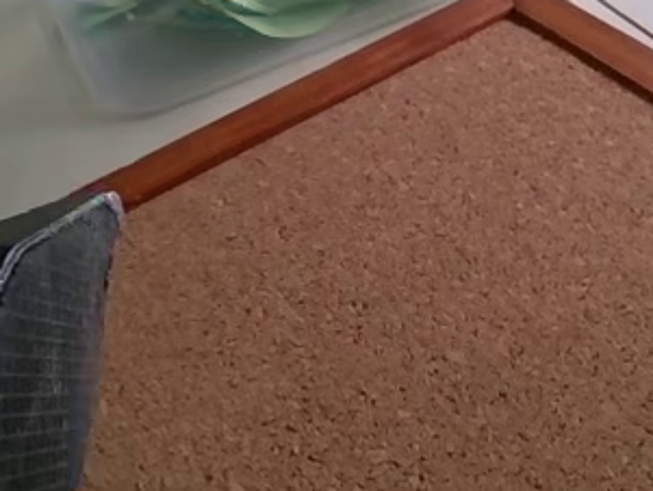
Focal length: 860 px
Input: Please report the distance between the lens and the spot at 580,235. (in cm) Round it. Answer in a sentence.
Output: The spot at 580,235 is at a depth of 24 cm.
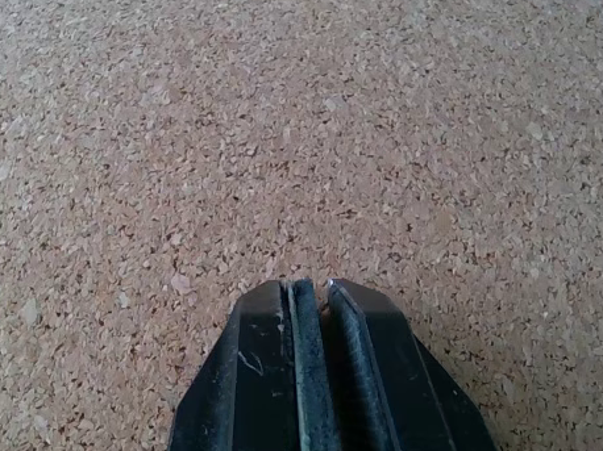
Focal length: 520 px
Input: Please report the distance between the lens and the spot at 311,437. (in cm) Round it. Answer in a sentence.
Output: The spot at 311,437 is at a depth of 6 cm.
